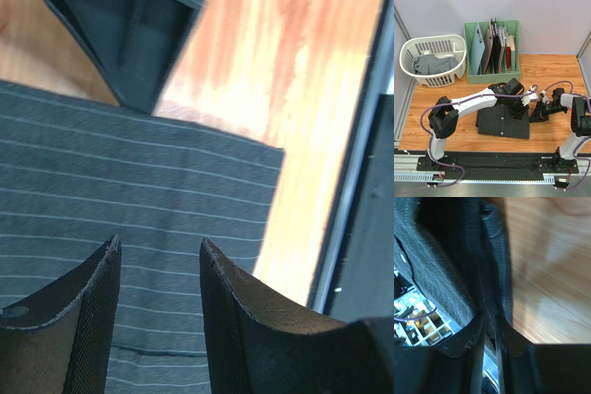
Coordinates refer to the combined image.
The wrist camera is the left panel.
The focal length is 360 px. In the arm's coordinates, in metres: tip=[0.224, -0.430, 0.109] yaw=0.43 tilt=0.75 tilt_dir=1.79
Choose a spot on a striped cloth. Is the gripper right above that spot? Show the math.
Striped cloth: pixel (53, 180)
Going straight down, the gripper lands at: (137, 212)
Gap right in the image ≈ -0.051 m
Gap up in the image ≈ 0.021 m
Image right, in the arm's axes = (cos(yaw), sin(yaw)) = (cos(0.43), sin(0.43)) = (0.909, 0.417)
Image up, in the arm's axes = (-sin(yaw), cos(yaw)) = (-0.417, 0.909)
Move = gap right · image right + gap up · image up = -0.051 · (0.909, 0.417) + 0.021 · (-0.417, 0.909) = (-0.055, -0.002) m
New position = tip + move = (0.224, -0.430) + (-0.055, -0.002) = (0.169, -0.432) m
Distance to move = √((-0.055)² + (-0.002)²) = 0.055 m
Lined up (within 0.02 m)? 0.055 ≥ 0.02, so no
